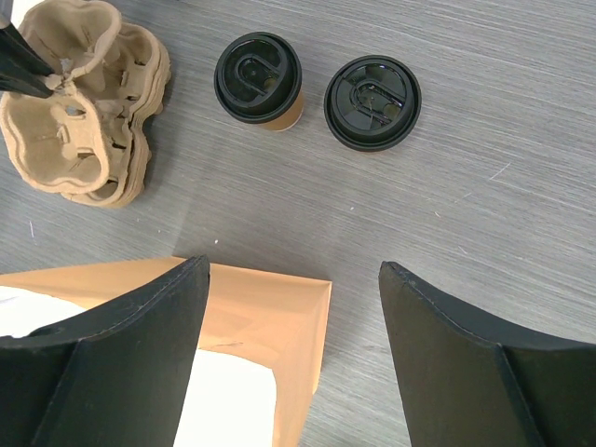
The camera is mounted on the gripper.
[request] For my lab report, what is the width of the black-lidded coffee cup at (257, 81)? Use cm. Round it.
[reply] Maybe 9 cm.
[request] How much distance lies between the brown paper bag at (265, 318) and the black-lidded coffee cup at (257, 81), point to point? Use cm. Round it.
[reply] Somewhere around 23 cm.
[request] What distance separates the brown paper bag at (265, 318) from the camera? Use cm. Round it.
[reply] About 24 cm.
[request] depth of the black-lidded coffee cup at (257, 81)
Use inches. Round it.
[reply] About 14 in from the camera.
